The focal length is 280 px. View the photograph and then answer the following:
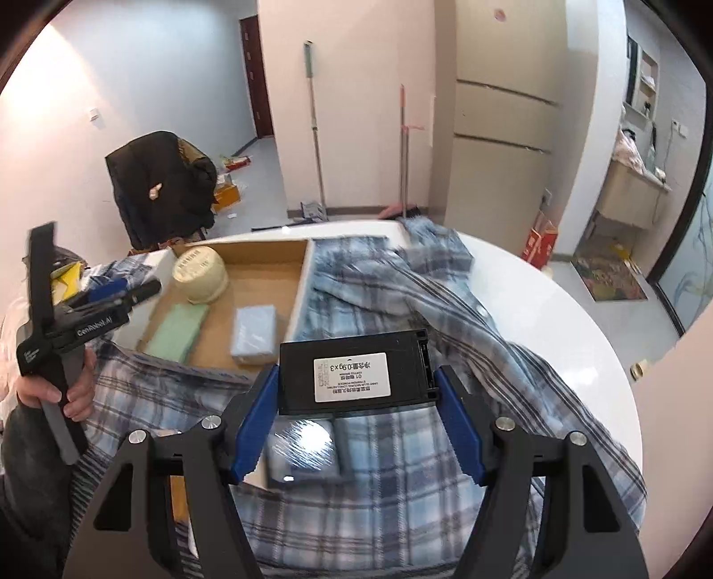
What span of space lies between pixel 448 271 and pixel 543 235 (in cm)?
132.0

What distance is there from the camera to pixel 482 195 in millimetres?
1132

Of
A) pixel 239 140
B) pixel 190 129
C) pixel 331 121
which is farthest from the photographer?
pixel 239 140

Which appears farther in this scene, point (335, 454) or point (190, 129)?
point (190, 129)

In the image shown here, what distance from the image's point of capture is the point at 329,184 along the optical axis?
1615mm

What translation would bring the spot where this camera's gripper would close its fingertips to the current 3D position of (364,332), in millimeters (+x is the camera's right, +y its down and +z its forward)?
(9, 1, 165)

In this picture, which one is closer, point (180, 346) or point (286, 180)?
point (180, 346)

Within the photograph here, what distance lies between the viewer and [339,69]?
1.087 meters

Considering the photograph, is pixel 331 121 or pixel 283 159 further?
pixel 283 159

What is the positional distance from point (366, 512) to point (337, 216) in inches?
68.77

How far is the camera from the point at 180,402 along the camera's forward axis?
0.234 meters

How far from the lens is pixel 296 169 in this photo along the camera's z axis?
5.096 ft

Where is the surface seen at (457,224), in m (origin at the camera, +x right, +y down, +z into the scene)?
(0.512, -0.368, 1.276)

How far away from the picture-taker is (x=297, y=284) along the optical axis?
1.114 feet

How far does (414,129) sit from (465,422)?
5.310 ft

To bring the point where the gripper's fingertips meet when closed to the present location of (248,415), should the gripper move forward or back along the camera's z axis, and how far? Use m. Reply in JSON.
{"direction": "back", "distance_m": 0.051}

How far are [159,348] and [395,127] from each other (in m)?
1.538

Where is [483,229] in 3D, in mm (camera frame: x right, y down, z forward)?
(661, -352, 1273)

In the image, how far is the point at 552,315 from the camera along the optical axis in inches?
11.55

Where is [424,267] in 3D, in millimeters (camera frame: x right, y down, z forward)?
(85, -37, 328)

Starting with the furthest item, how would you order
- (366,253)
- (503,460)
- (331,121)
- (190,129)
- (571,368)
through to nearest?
(190,129), (331,121), (366,253), (571,368), (503,460)

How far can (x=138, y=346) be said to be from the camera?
27.6 centimetres

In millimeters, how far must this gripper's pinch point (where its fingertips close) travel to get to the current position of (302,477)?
134

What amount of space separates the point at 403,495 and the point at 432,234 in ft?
1.080

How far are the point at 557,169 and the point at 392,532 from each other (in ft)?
5.768

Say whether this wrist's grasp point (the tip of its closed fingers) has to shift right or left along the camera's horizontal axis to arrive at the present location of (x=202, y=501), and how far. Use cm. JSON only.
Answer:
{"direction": "left", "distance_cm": 3.6}

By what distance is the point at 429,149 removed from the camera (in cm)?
139.8
